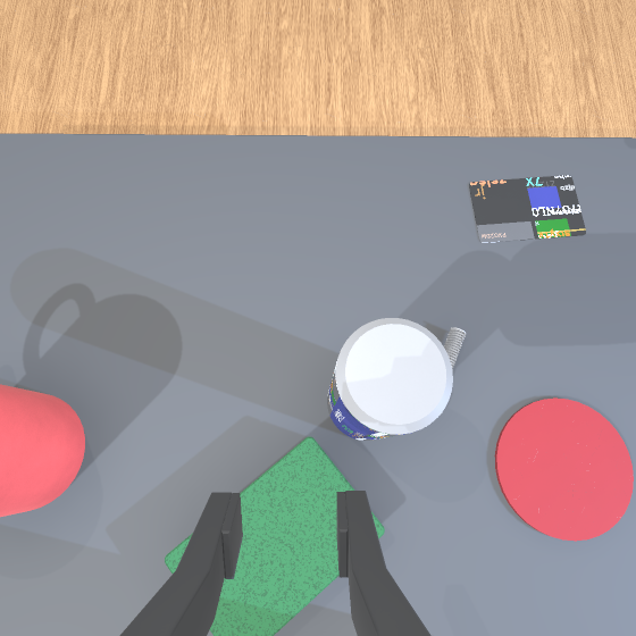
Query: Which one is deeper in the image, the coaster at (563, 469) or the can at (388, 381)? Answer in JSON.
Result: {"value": "coaster"}
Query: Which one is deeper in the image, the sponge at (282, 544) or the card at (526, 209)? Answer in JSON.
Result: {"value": "card"}
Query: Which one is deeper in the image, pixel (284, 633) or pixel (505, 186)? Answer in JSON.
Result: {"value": "pixel (505, 186)"}
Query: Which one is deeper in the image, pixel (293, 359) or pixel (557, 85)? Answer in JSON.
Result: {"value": "pixel (557, 85)"}
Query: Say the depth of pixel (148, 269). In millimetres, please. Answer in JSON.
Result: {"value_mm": 365}
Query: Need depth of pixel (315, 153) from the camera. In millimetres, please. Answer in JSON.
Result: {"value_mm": 394}
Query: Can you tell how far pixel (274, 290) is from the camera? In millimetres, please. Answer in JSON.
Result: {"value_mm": 362}
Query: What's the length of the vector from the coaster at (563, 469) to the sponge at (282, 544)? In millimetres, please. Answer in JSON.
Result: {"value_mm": 196}
